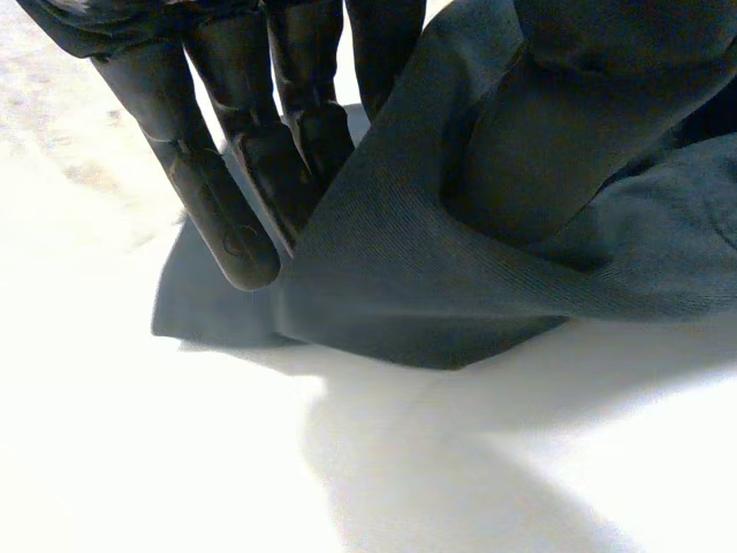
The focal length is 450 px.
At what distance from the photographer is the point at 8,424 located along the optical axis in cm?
30.7

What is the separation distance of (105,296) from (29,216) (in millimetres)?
158

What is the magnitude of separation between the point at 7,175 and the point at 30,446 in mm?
374

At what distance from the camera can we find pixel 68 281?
1.809ft

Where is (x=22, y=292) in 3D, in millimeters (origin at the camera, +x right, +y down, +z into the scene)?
(-407, 14, 525)

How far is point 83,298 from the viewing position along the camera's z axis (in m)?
0.495

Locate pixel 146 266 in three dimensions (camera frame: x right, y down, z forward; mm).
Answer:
(-248, -15, 501)

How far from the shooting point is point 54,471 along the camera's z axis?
0.242 m

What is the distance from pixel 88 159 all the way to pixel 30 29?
14.2 centimetres

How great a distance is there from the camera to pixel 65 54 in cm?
51.4

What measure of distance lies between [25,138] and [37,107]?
0.038 metres

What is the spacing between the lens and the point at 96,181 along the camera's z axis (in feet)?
1.809

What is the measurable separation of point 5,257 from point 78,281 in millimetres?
77

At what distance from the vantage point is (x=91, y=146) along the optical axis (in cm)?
54.3

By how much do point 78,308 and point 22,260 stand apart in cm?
11.9

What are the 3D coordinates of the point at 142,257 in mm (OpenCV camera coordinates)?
(-275, -28, 543)

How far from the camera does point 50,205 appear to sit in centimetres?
52.8

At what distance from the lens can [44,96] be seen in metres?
0.509
